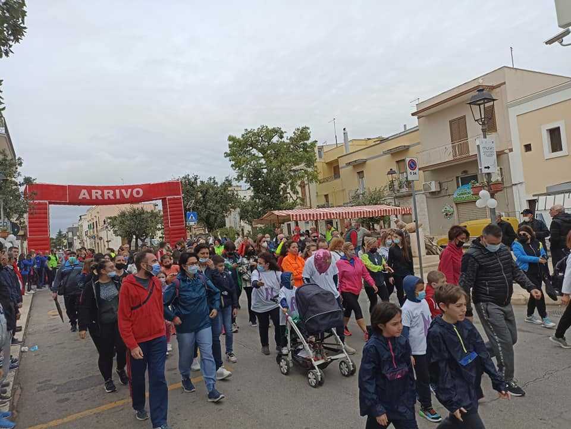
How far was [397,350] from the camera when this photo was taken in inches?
119

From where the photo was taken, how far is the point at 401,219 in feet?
102

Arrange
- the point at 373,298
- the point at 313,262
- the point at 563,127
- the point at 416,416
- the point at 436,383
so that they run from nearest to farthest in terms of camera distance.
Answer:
the point at 436,383 < the point at 416,416 < the point at 313,262 < the point at 373,298 < the point at 563,127

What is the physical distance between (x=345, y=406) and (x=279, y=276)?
230 centimetres

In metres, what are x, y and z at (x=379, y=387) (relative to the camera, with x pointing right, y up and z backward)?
(0.64, -1.17, -2.98)

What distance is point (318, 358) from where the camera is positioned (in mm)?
5328

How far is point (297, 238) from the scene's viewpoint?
50.6ft

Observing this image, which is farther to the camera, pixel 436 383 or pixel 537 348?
pixel 537 348

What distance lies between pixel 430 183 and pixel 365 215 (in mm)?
10785

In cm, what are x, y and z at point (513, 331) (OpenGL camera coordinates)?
(234, -120, -453)

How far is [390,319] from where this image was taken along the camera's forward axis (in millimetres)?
2996

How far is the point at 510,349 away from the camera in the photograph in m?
4.40

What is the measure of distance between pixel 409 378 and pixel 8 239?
14.3m

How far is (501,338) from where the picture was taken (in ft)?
14.5

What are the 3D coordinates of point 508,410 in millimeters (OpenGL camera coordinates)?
(2083, -1830, -4121)

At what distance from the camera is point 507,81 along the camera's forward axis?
2394 centimetres

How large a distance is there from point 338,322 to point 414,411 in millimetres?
2329

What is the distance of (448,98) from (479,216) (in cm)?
731

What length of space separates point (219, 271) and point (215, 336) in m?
1.10

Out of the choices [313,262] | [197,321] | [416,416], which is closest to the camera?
[416,416]

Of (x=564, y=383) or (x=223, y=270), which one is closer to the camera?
(x=564, y=383)

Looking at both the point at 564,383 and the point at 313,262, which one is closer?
the point at 564,383

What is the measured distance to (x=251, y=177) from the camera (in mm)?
33188
